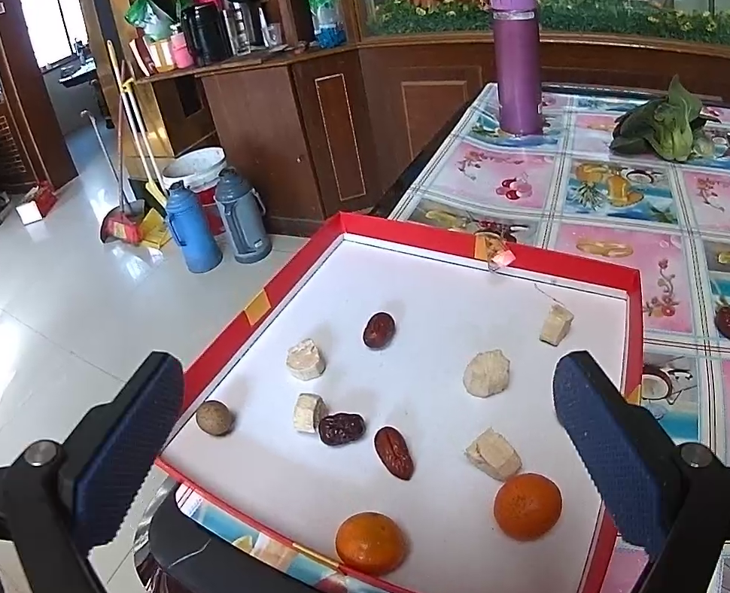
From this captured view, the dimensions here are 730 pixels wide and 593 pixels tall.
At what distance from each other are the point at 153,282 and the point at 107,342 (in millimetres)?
356

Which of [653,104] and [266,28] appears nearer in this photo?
[653,104]

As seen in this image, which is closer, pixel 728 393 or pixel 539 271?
pixel 728 393

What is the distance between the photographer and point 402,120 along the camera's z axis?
1525mm

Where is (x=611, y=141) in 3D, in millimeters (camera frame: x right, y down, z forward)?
(331, -197, 529)

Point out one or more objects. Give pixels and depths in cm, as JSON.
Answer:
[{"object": "purple flask", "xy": [514, 56], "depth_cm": 51.7}, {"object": "broom", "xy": [123, 226], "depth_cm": 205.1}, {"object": "red-rimmed white tray", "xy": [634, 326], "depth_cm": 27.9}, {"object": "brown nut", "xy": [214, 417], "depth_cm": 27.2}]

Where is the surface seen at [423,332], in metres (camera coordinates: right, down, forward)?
(0.041, 0.026, 0.326)

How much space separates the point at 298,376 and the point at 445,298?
12.6cm

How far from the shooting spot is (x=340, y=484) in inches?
9.67

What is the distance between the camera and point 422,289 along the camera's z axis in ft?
1.18

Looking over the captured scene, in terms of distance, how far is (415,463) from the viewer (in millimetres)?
250

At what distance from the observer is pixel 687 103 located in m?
0.43

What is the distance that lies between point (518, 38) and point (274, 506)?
56.9 cm

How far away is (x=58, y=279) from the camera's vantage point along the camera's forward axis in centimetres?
192.5

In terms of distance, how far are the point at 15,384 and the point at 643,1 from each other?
2563 millimetres

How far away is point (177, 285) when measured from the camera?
1744 millimetres

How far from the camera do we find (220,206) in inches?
65.29
